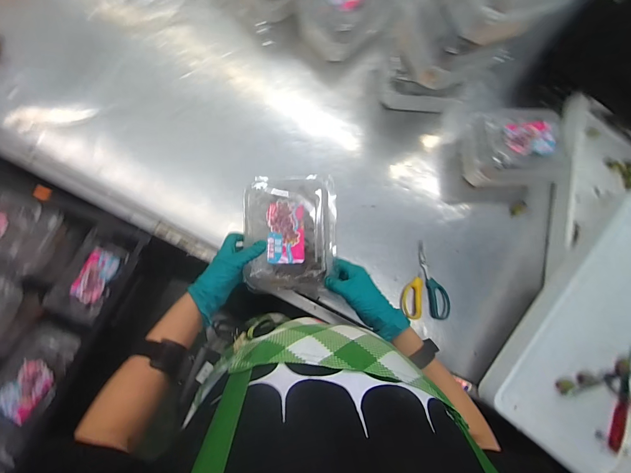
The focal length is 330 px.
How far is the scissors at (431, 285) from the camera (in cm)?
64.4
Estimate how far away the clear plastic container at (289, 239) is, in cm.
51.6
